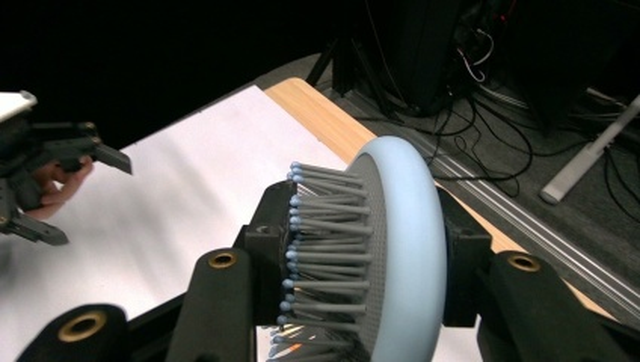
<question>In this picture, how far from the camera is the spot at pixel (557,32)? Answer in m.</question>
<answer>About 1.248 meters from the camera.</answer>
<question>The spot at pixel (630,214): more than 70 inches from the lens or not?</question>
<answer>no</answer>
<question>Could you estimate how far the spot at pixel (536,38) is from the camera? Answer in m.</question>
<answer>Around 1.385 meters.</answer>
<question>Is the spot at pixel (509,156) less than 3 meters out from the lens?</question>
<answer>yes</answer>
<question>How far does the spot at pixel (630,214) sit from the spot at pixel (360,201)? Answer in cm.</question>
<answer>It comes to 164.0 centimeters.</answer>
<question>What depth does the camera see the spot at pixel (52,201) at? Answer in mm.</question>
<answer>Somewhere near 347 millimeters.</answer>
